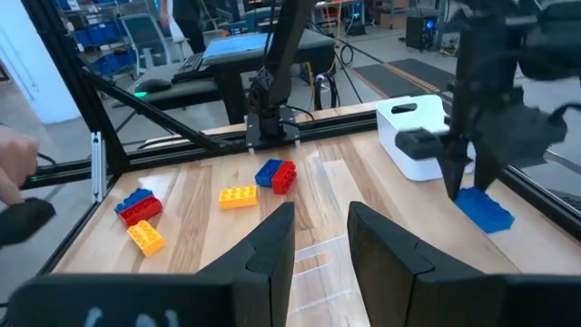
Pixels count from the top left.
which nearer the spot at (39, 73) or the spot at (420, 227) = The spot at (420, 227)
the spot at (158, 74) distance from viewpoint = 45.2 inches
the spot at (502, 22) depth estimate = 10.9 inches
